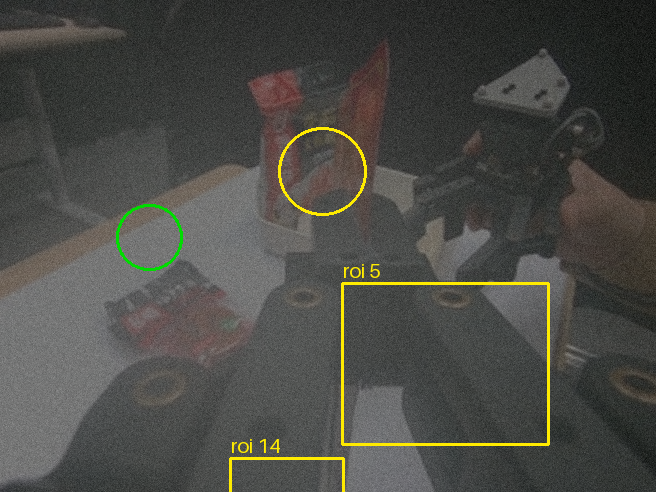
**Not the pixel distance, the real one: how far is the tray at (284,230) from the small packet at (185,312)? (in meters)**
0.14

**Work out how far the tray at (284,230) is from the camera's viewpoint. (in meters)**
0.51

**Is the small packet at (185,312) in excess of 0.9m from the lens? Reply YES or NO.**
NO

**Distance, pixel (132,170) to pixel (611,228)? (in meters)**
2.28

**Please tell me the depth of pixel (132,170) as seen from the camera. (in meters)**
2.24

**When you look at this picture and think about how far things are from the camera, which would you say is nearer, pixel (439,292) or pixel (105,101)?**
pixel (439,292)

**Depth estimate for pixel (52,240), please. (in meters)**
1.68

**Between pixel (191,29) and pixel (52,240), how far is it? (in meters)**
0.96

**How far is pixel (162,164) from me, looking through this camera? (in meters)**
2.33

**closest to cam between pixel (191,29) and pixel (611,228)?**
pixel (611,228)

